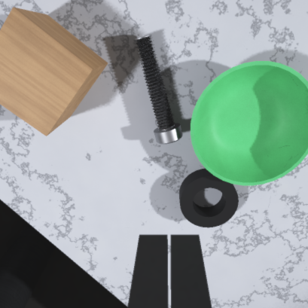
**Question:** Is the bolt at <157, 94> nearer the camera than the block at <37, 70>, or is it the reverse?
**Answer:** The block is in front.

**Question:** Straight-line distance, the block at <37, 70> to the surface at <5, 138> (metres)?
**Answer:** ~0.113 metres

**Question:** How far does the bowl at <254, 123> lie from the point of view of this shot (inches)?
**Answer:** 11.0 inches.

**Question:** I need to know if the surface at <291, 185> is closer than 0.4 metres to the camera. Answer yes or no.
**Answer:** Yes.

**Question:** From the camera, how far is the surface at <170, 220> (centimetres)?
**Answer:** Depth: 32.2 centimetres.

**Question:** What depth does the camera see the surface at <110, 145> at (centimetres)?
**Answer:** It's roughly 29.5 centimetres from the lens.

